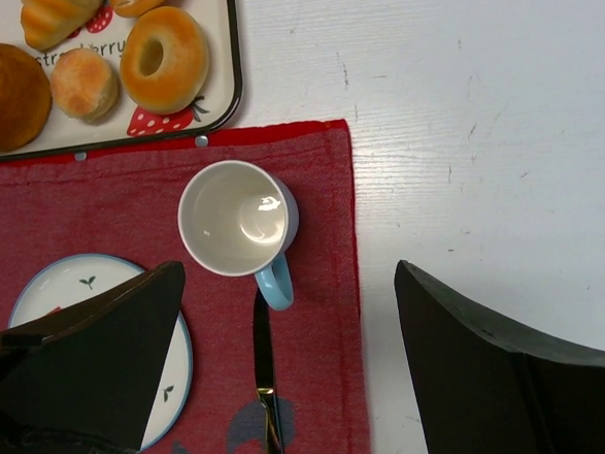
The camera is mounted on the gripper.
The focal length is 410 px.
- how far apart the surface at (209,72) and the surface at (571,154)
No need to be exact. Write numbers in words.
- Three hundred forty-six millimetres
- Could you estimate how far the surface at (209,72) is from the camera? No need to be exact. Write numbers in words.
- Four hundred two millimetres
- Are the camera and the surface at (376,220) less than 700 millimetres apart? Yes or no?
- Yes
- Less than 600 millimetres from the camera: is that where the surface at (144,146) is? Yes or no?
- Yes
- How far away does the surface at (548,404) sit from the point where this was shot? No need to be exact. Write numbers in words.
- Sixty-one millimetres
